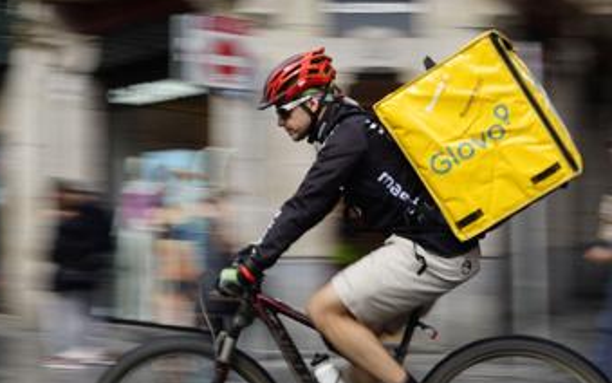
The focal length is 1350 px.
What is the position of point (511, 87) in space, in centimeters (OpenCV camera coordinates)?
(68, -34, 447)

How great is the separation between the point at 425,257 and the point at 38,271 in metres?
12.8

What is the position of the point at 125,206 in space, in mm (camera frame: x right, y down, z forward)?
(-2140, 182, 16010)

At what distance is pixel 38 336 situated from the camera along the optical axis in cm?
1490

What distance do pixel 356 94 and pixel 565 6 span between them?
3.63 metres

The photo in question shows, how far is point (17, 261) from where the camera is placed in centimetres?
1766

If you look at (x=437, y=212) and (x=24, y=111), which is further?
(x=24, y=111)

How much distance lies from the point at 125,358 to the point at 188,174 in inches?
415

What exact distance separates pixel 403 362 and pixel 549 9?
10974 millimetres

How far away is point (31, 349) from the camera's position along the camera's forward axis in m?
13.3

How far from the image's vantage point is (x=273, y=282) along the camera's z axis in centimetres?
1263

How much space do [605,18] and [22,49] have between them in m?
7.50

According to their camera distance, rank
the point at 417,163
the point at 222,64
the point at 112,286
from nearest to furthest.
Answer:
the point at 417,163 → the point at 222,64 → the point at 112,286

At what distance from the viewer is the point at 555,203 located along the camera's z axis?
1698cm

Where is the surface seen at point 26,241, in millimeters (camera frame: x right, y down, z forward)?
(-3643, 646, 17558)

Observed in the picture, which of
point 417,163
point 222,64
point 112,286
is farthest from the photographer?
point 112,286

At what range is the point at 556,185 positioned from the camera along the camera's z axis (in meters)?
4.45

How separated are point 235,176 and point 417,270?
8935mm

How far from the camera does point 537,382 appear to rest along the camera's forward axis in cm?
456

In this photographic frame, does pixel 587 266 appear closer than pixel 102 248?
No

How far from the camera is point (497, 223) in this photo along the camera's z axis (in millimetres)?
4449

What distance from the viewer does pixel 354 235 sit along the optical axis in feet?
43.5

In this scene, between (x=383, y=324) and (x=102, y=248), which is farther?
(x=102, y=248)
